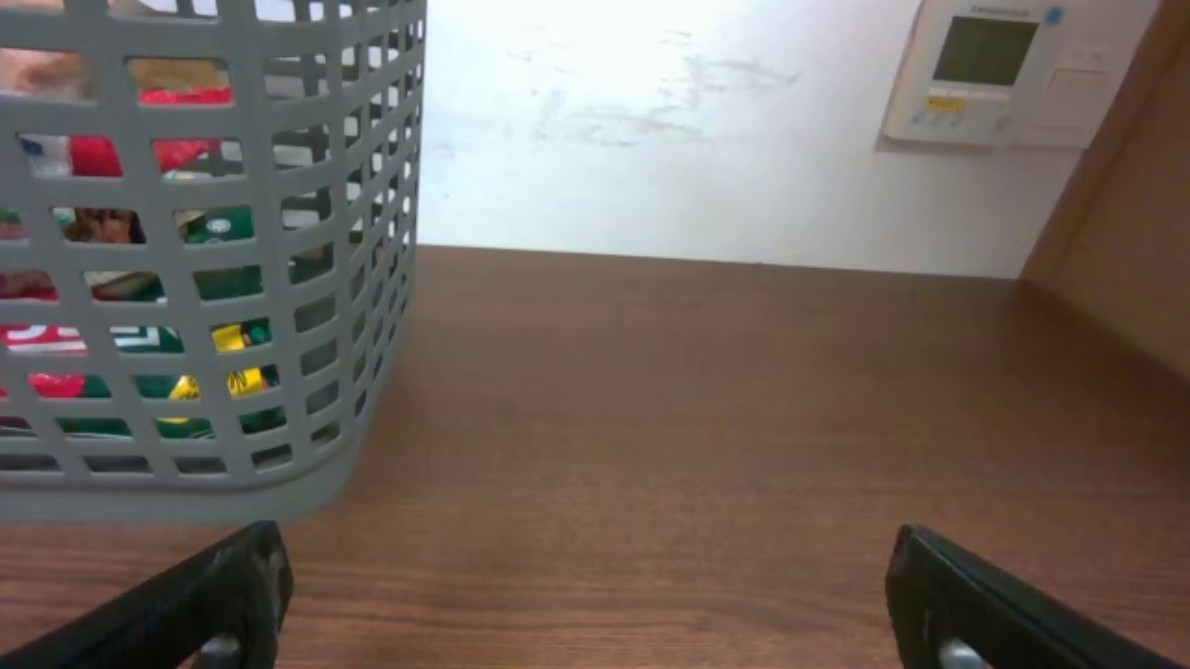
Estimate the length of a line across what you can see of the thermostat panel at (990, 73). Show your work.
True size ≈ 21.5 cm
Opposite edges: (900, 73), (1125, 73)
Size in pixels = 1125 − 900 = 225 px
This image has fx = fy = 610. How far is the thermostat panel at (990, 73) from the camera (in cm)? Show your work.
Distance = focal length × true size ÷ size in pixels = 610 × 21.5 ÷ 225 = 58.3 cm
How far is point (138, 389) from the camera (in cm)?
23.3
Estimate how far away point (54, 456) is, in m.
0.252
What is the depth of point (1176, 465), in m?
0.411
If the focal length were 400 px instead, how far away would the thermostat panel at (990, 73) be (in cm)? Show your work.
Distance = focal length × true size ÷ size in pixels = 400 × 21.5 ÷ 225 = 38.2 cm
